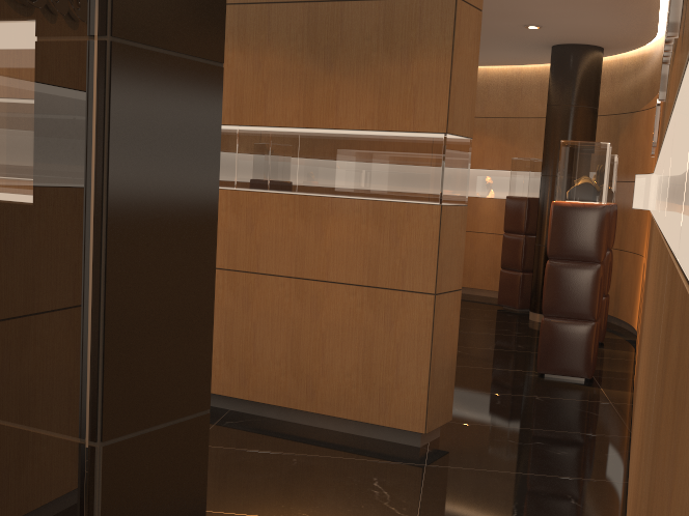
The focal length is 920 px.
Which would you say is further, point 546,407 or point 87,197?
point 546,407

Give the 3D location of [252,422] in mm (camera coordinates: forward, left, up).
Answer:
(5813, 580, -1041)

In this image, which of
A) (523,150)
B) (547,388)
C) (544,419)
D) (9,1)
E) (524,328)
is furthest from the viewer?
(523,150)

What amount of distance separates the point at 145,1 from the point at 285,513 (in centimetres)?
280

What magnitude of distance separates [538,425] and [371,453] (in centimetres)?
142

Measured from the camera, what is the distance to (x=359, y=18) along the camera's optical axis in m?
5.44

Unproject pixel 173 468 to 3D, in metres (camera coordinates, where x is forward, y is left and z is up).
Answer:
(2.28, 0.42, -0.52)

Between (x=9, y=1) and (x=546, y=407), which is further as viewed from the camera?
(x=546, y=407)

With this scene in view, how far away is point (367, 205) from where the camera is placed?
17.9 ft

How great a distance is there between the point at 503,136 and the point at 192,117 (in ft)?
37.2

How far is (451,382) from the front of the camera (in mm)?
5639

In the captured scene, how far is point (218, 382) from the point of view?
6061 millimetres

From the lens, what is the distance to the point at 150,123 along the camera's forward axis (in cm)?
211

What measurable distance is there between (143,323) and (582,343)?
599cm

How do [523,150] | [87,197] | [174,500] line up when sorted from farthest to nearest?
[523,150], [174,500], [87,197]

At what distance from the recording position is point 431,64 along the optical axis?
5.24m

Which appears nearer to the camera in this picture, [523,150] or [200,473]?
[200,473]

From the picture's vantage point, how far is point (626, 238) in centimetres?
1097

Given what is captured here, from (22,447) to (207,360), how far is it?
61 centimetres

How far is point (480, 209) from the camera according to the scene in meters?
13.4

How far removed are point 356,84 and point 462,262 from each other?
1238 millimetres

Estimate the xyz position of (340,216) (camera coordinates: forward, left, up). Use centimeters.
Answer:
(556, 2, 25)

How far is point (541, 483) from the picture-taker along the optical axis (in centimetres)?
486
